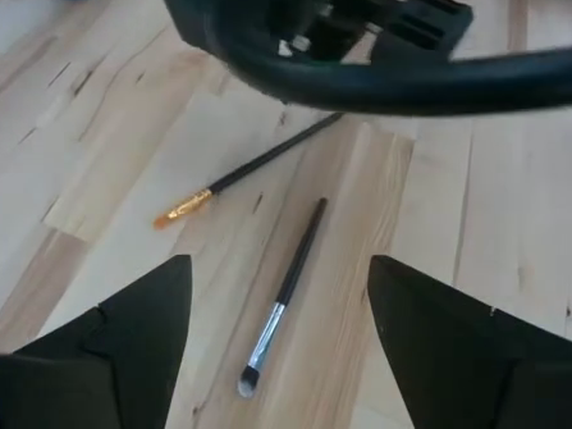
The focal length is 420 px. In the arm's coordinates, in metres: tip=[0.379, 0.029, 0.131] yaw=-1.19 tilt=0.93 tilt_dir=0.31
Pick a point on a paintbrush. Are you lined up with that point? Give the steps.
Paintbrush: at (250, 378)
Going straight down, the gripper lands at: (246, 377)
Gap right in the image ≈ 0.002 m
Gap up in the image ≈ -0.001 m
Image right, in the arm's axes = (cos(yaw), sin(yaw)) = (cos(-1.19), sin(-1.19)) = (0.372, -0.928)
Image up, in the arm's axes = (-sin(yaw), cos(yaw)) = (0.928, 0.372)
Move = gap right × image right + gap up × image up = 0.002 × (0.372, -0.928) + (-0.001) × (0.928, 0.372) = (0.000, -0.002) m
Target = tip + move = (0.379, 0.029) + (0.000, -0.002) = (0.379, 0.027) m
Length of the move = √(0.000² + (-0.002)²) = 0.002 m
Lined up (within 0.02 m)? 0.002 < 0.02, so yes
